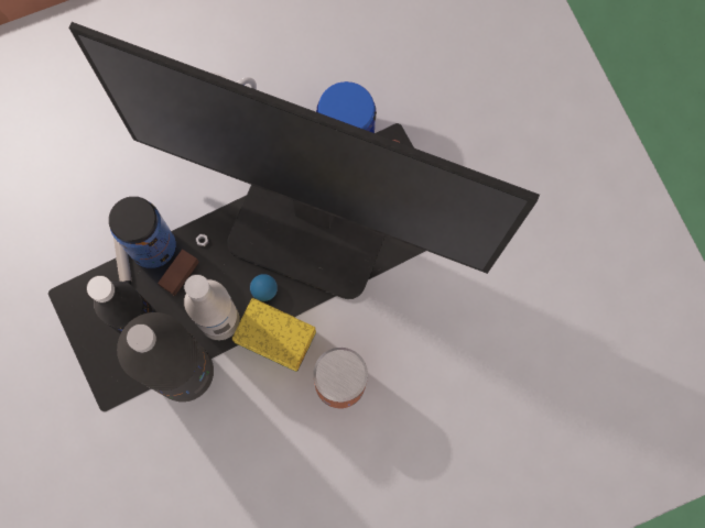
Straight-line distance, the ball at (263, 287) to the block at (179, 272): 0.4 feet.
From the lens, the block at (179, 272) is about 4.5 feet away.
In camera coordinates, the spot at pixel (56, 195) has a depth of 4.7 feet.
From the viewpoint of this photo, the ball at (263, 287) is 4.4 feet away.
